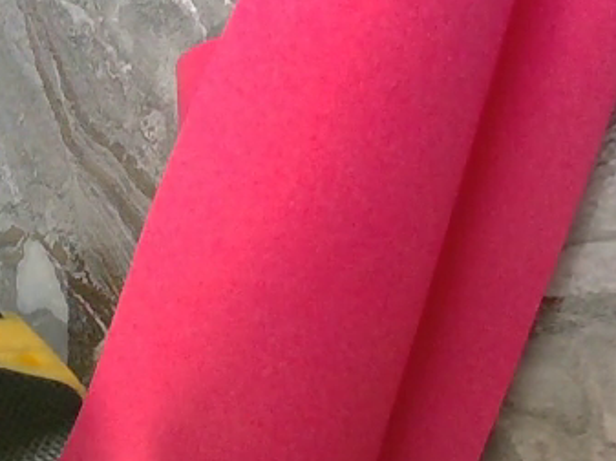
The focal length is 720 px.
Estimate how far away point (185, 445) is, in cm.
8.4
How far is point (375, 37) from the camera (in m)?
0.068
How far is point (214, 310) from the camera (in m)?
0.079
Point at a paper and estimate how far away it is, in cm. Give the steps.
Pixel: (320, 326)
Endpoints: (148, 221), (516, 359)
Span in the image = √((516 - 148)² + (359 - 221)²) = 393 px
True span ≈ 4.5 cm
Depth = focal length · true span / span in the image = 720 · 4.5 / 393 = 8.2 cm
